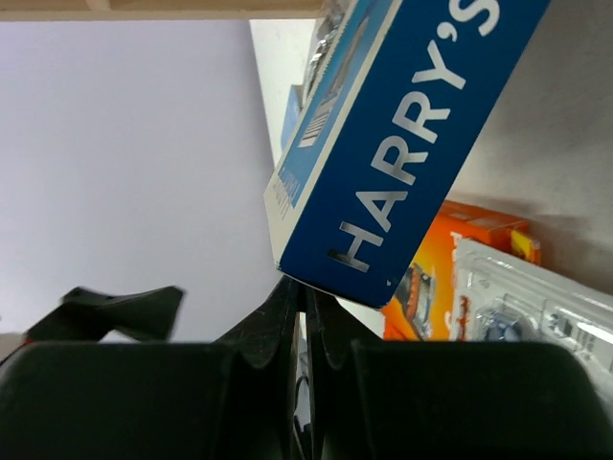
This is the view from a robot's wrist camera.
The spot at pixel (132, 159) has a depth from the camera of 28.9 inches.
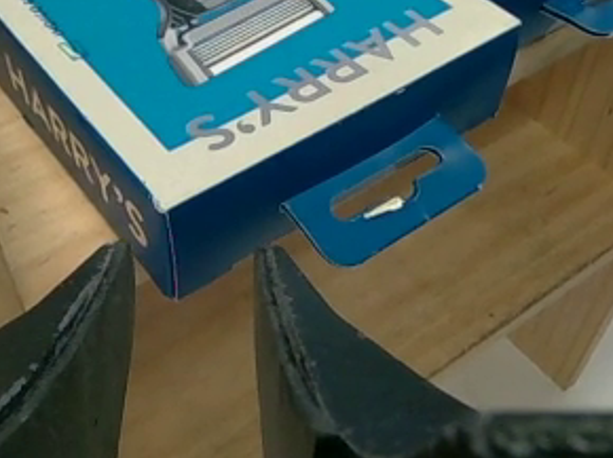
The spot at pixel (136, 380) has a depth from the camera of 16.6 inches.
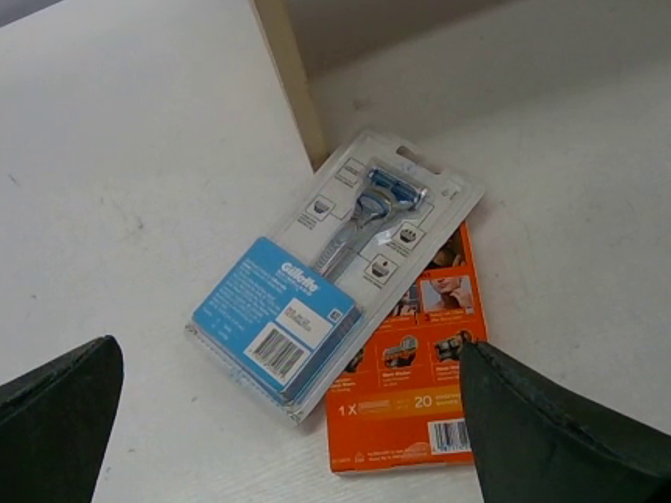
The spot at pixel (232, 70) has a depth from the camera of 20.2 inches.
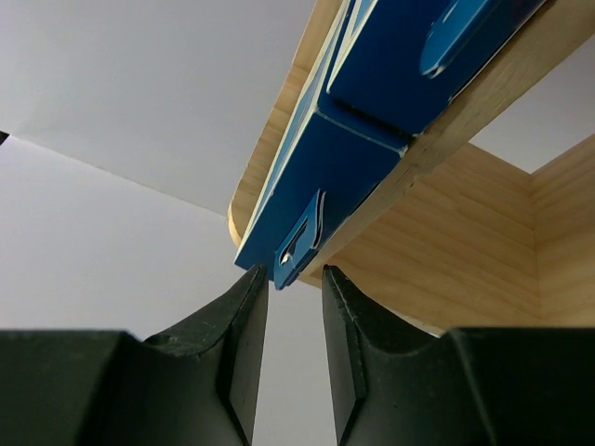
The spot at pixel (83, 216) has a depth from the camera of 27.1 inches.
